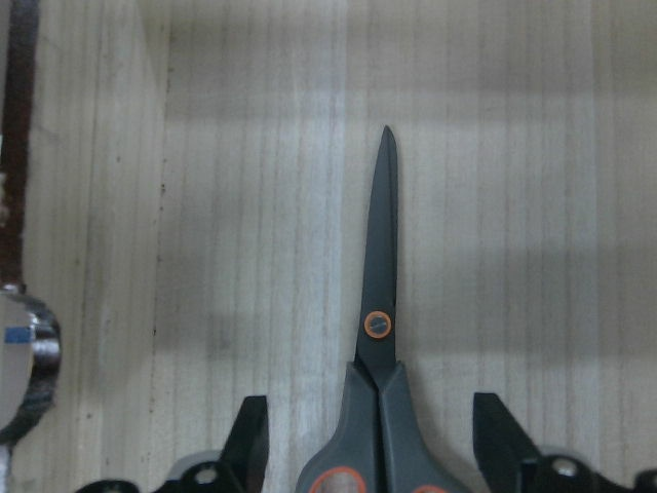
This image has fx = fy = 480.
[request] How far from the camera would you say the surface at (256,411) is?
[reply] I'd say 14.1 cm.
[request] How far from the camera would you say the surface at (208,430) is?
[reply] I'd say 19.4 cm.
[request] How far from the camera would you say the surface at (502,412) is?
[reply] I'd say 13.8 cm.
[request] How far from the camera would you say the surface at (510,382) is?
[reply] I'd say 19.1 cm.
